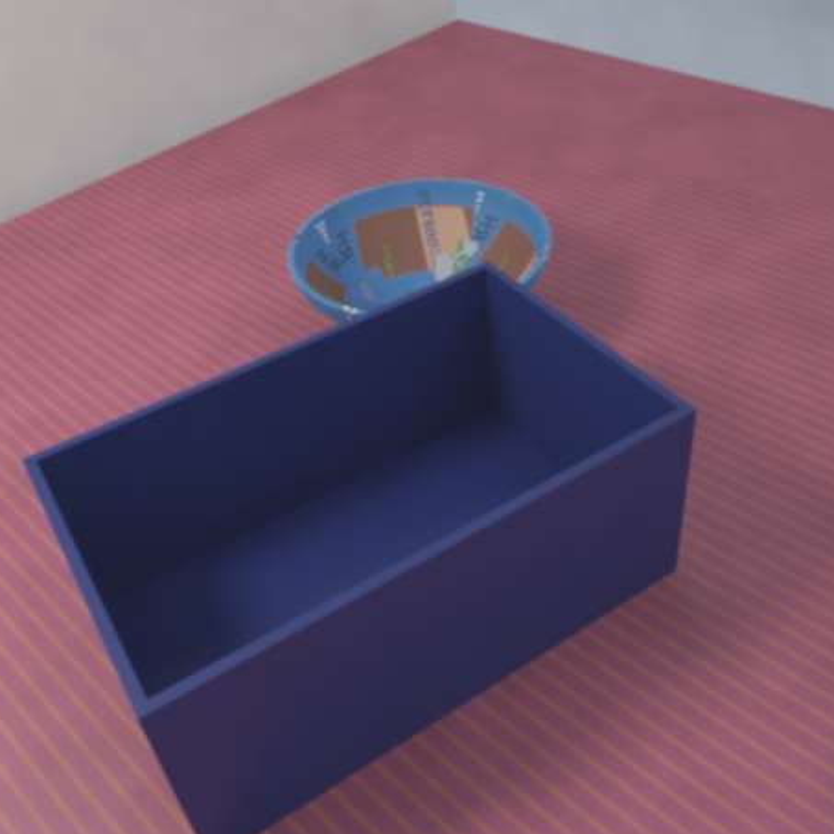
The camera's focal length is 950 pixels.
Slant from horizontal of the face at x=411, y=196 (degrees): 72
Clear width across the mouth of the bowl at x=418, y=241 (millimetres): 150
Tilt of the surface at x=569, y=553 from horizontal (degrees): 90
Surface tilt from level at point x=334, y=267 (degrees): 55
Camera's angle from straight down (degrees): 49
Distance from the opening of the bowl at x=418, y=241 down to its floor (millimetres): 58
